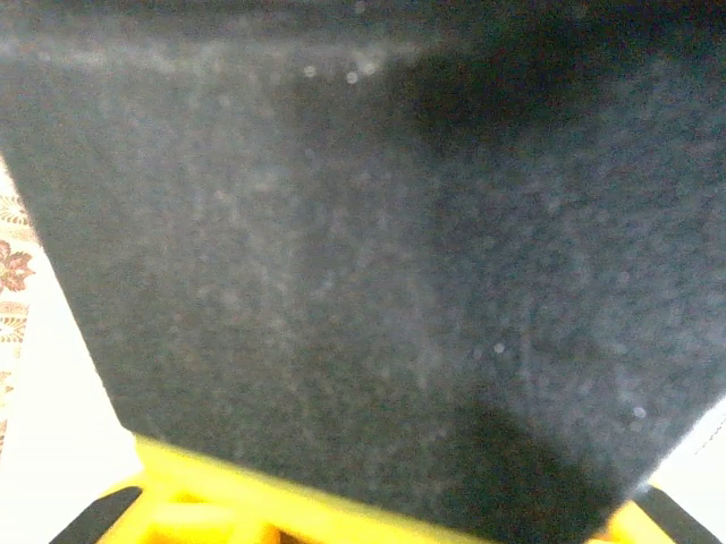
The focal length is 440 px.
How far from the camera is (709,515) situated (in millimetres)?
180

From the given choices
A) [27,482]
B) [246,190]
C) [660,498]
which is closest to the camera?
[246,190]

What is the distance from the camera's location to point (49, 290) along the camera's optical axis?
0.481 metres

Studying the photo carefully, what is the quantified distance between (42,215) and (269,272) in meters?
0.018

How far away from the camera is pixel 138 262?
0.107 feet

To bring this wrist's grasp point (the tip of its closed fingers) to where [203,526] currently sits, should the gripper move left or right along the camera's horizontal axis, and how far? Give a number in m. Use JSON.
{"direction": "left", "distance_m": 0.024}

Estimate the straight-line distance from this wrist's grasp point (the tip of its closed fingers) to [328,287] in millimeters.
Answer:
72

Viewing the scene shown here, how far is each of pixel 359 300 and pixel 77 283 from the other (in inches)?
0.88

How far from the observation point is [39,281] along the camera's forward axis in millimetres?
496

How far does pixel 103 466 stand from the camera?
39.0 centimetres

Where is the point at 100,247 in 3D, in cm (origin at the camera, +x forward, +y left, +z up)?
(3.3, 2.0, 0.2)

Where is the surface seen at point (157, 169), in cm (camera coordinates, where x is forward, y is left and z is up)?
(3.0, 1.4, 0.7)

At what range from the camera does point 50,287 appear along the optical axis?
0.480 metres

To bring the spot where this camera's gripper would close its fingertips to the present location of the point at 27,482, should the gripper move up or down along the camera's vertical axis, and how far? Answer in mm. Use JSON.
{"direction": "down", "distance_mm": 182}

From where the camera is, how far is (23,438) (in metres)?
0.469

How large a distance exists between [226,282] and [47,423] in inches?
21.54

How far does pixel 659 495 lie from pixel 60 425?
524mm

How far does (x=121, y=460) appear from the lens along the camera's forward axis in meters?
0.380

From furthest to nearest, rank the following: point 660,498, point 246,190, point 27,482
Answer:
point 27,482 → point 660,498 → point 246,190

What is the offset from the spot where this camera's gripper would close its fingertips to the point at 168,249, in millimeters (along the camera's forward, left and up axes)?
(-62, 16, 36)

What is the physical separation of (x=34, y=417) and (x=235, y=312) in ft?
1.870

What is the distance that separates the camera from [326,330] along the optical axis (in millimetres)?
30

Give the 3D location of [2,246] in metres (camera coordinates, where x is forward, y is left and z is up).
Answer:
(0.508, 0.423, 0.031)

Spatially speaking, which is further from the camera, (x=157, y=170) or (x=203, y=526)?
(x=203, y=526)

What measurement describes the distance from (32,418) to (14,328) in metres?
0.127

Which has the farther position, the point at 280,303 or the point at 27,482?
the point at 27,482
